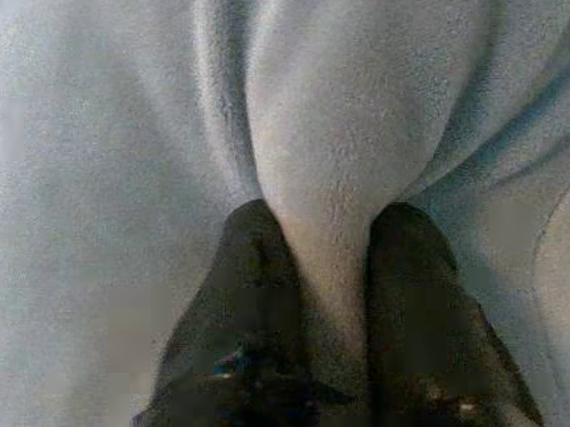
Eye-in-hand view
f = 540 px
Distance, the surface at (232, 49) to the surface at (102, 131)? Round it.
The distance of the surface at (232, 49) from the surface at (102, 131) is about 3 cm.
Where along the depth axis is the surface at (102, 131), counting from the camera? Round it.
The picture puts the surface at (102, 131) at a depth of 10 cm.
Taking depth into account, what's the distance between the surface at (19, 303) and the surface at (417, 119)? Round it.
The surface at (19, 303) and the surface at (417, 119) sit about 8 cm from each other.
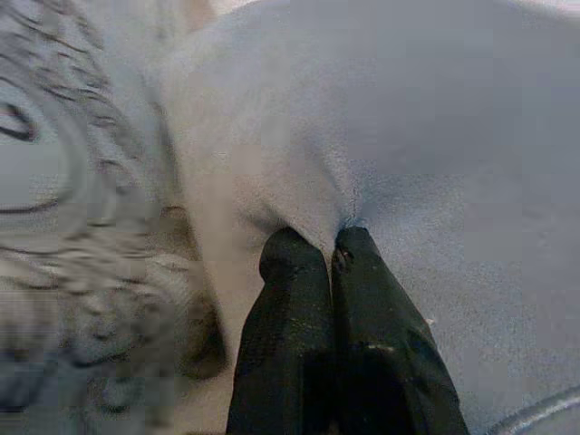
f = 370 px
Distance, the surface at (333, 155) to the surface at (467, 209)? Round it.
The distance of the surface at (333, 155) from the surface at (467, 209) is about 4 cm.
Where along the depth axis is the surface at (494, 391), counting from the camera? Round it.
The picture puts the surface at (494, 391) at a depth of 8 cm.
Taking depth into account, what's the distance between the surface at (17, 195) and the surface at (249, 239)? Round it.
The surface at (17, 195) and the surface at (249, 239) sit about 7 cm from each other.
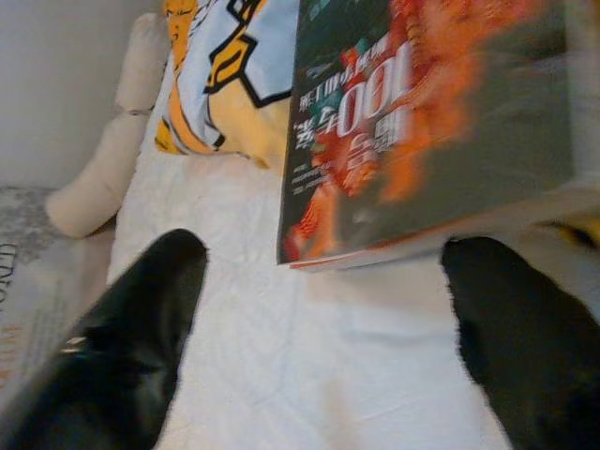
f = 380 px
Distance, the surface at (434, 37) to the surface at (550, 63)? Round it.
The distance of the surface at (434, 37) from the surface at (550, 63) is about 4 cm.
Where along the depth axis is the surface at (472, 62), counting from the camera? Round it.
The picture puts the surface at (472, 62) at a depth of 10 cm.
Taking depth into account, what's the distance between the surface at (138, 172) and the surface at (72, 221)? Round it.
The surface at (138, 172) and the surface at (72, 221) sit about 25 cm from each other.
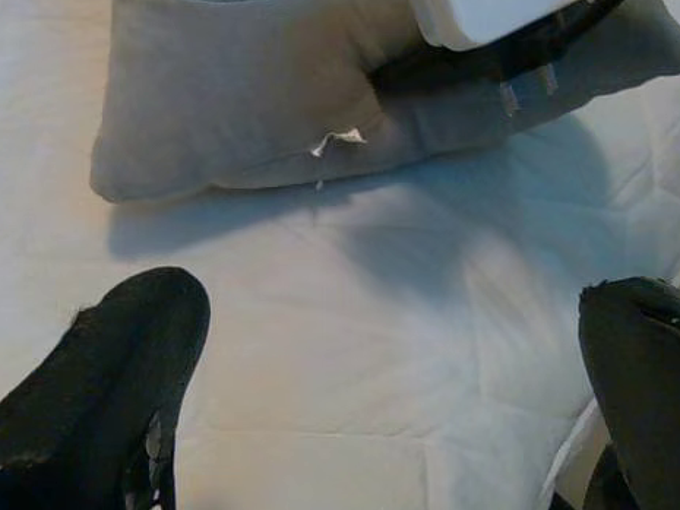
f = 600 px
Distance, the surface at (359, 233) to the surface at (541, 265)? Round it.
The distance of the surface at (359, 233) from the surface at (541, 265) is about 10 cm.
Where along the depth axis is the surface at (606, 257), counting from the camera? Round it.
The picture puts the surface at (606, 257) at a depth of 33 cm.
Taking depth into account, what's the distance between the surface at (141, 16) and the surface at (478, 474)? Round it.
The surface at (141, 16) and the surface at (478, 474) sit about 23 cm from each other.
